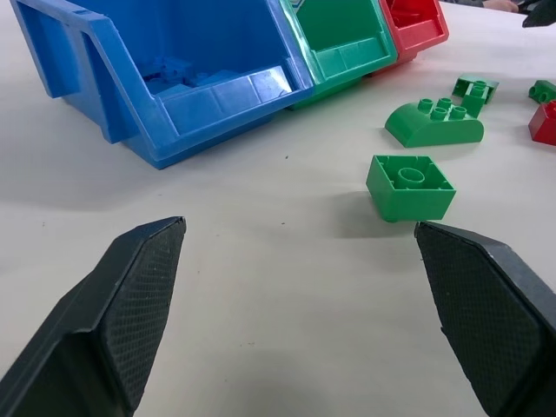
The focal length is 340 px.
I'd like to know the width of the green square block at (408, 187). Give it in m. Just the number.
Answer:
0.040
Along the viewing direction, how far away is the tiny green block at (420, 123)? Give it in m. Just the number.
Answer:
0.225
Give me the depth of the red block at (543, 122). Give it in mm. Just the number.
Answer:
237
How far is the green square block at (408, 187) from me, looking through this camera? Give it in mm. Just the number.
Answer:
162
